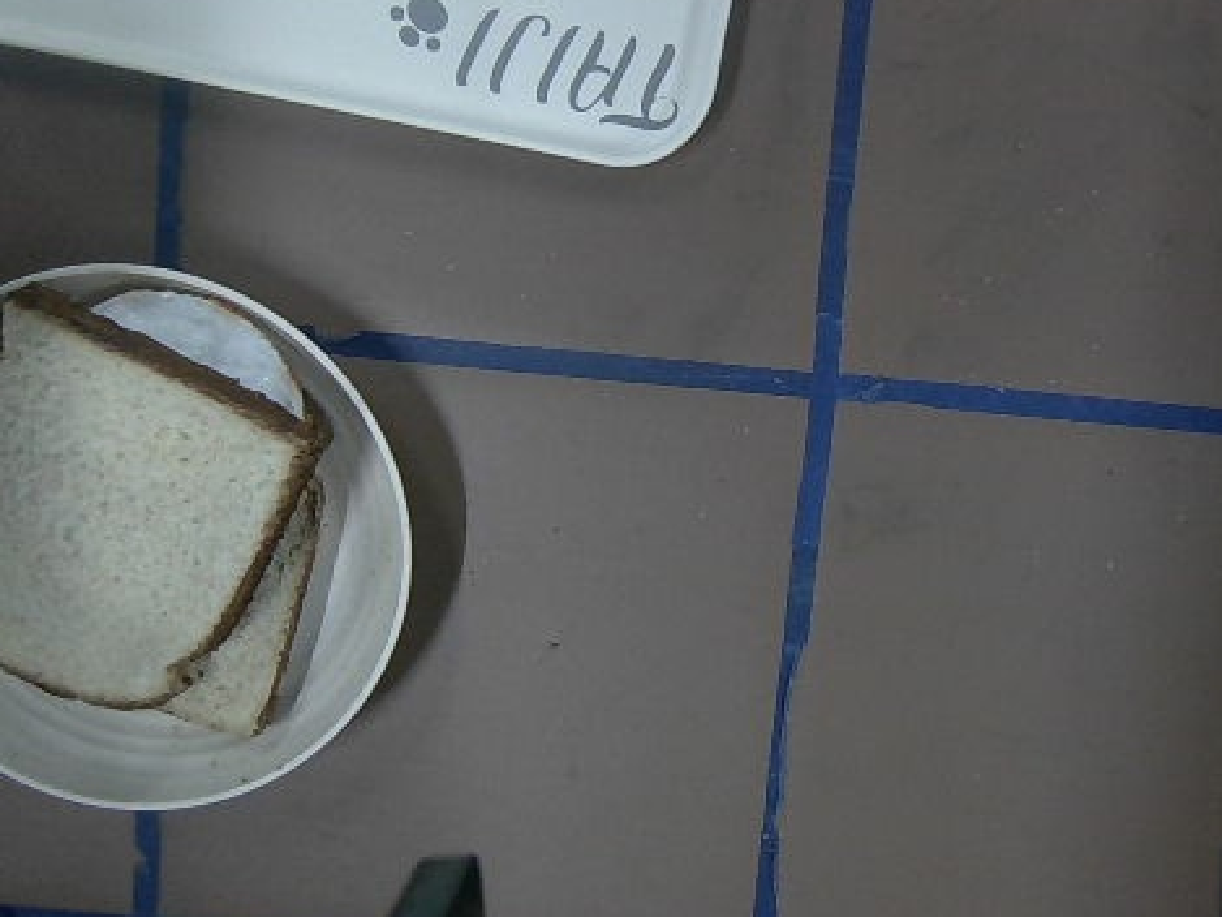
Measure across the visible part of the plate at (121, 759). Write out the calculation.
Actual size ≈ 19.8 cm
Edges: (164, 269), (164, 808)
Apparent size = 808 - 269 = 539 px
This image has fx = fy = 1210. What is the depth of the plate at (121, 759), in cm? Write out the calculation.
Distance from the camera = focal length * actual size / apparent size = 1210 * 19.8 / 539 = 44.4 cm
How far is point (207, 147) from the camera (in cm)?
44.1
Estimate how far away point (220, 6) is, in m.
0.432
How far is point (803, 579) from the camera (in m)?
0.467
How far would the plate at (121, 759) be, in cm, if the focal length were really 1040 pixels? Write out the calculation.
Distance from the camera = focal length * actual size / apparent size = 1040 * 19.8 / 539 = 38.2 cm
